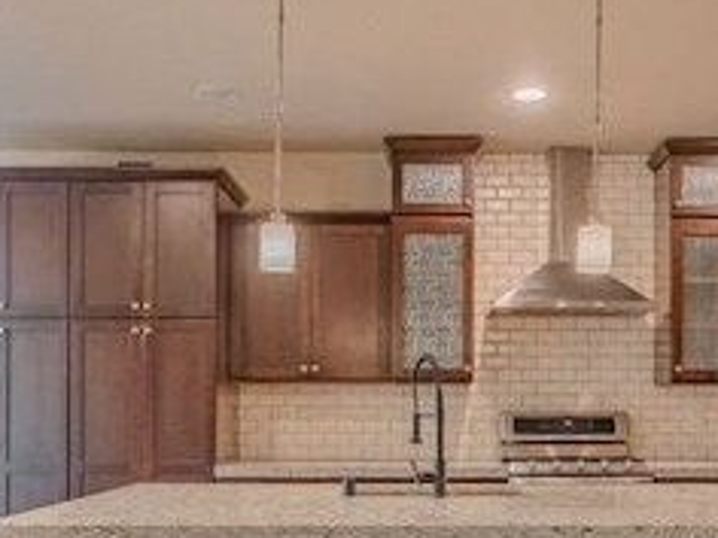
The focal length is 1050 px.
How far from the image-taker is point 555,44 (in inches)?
170

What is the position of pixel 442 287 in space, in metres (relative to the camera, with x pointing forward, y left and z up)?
(5.81, -0.47, -0.11)

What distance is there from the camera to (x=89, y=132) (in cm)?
603

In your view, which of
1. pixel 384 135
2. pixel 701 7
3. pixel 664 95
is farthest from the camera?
pixel 384 135

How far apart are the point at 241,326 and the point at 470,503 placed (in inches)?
120

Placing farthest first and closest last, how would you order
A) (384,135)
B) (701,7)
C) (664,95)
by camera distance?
(384,135), (664,95), (701,7)

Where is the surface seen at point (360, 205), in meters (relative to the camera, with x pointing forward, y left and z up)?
(6.23, -0.02, 0.36)

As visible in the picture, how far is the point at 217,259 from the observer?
573 cm

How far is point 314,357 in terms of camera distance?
231 inches

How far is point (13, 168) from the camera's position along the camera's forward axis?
5.81m

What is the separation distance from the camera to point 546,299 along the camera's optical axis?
13.7 feet

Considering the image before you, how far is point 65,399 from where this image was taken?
5.63 meters

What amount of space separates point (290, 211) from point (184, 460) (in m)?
1.56

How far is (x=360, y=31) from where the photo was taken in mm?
4280

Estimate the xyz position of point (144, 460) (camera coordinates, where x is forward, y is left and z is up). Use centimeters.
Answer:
(554, 110, -101)

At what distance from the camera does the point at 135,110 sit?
5.57 metres

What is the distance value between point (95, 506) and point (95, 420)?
255 centimetres

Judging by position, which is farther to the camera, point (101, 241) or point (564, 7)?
point (101, 241)

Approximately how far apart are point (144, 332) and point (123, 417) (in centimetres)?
46

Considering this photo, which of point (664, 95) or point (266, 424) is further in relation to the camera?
point (266, 424)

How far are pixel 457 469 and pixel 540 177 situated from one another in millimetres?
1756

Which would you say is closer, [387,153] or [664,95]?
[664,95]

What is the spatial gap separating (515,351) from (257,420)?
1547 millimetres
